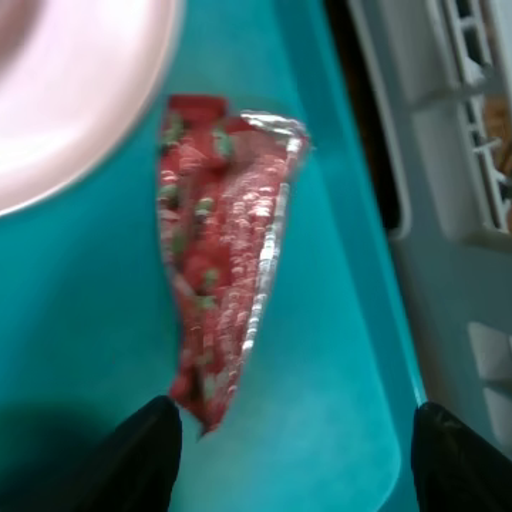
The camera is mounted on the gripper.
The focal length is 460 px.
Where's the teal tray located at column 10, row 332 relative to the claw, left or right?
Left.
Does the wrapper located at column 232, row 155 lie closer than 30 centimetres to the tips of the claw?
Yes.
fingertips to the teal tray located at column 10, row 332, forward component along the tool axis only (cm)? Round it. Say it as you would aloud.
Nine centimetres.
